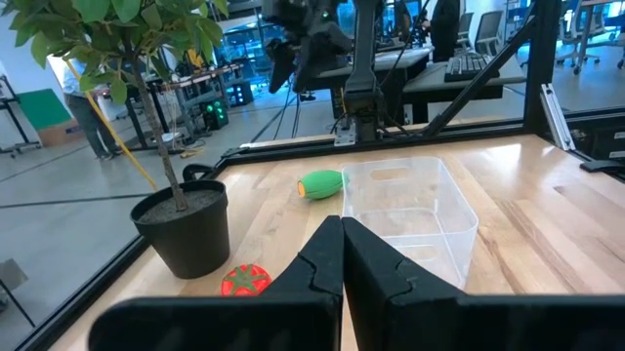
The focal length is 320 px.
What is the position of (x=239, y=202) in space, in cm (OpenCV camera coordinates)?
(-14.4, 4.5, 60.5)

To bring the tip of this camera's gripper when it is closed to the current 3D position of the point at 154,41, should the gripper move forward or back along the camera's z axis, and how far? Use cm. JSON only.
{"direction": "forward", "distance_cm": 22.2}

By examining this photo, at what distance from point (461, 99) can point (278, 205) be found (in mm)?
460

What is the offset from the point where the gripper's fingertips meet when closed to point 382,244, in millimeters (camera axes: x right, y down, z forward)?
(8, -2, -26)

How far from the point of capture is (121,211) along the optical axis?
108.56 inches

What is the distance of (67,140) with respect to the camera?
5.413 metres

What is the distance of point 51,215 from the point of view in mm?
2883

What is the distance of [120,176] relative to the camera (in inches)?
143.05

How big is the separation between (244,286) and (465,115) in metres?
0.820

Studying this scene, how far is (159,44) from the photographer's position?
0.335 metres

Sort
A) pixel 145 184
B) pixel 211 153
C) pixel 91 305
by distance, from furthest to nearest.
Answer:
pixel 211 153 > pixel 145 184 > pixel 91 305

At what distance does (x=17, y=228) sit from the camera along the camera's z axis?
2.744 metres

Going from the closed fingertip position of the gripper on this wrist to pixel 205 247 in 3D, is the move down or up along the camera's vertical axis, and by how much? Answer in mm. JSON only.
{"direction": "down", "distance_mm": 67}

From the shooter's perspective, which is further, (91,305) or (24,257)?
(24,257)

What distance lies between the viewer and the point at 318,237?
0.088 metres

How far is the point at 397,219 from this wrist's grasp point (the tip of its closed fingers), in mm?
375

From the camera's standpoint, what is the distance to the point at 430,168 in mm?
454

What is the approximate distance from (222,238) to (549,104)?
68.0 centimetres

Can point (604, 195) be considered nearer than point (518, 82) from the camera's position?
Yes

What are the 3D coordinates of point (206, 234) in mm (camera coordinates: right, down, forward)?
(-135, 69, 392)

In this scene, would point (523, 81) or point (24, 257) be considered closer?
point (523, 81)

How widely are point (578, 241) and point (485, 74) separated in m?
0.421

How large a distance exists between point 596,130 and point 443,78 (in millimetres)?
512

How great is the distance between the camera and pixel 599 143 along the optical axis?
67.8cm

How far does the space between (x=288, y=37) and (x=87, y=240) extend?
2.591m

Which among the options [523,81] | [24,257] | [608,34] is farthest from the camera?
[608,34]

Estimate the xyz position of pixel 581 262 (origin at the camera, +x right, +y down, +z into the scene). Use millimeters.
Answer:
(284, 90, 334)
